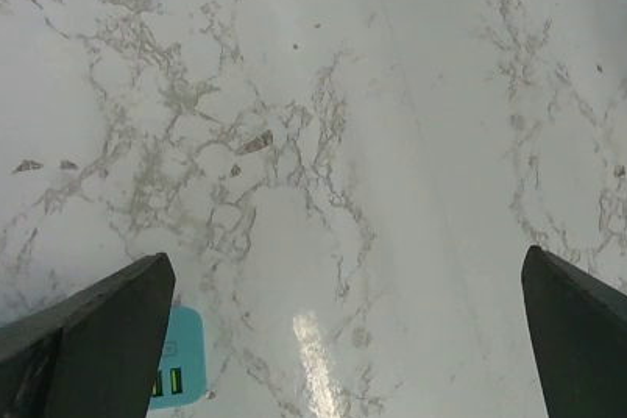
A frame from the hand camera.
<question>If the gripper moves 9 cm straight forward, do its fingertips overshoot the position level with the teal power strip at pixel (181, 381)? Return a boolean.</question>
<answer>True</answer>
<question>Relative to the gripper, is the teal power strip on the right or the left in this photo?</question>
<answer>Left.</answer>
